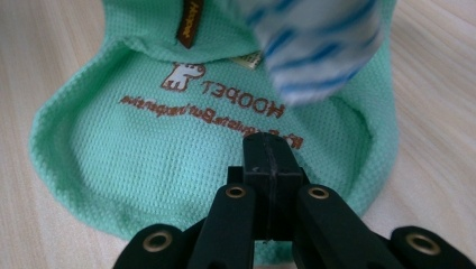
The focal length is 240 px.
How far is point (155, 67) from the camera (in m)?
0.142
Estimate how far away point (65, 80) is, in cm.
14.7
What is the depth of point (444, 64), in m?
0.129
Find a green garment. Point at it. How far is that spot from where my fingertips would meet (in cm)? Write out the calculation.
Where the fingertips would meet: pixel (256, 148), depth ≈ 11.2 cm
Green garment: pixel (168, 146), depth ≈ 11.9 cm
Ahead = object depth - fingertip depth = 11.9 - 11.2 = 0.7 cm
Right of the fingertips ≈ -4.2 cm
Down from the fingertips ≈ -0.1 cm
Total distance = √(ahead² + right² + down²) = √(0.7² + (-4.2)² + (-0.1)²) = 4.3 cm
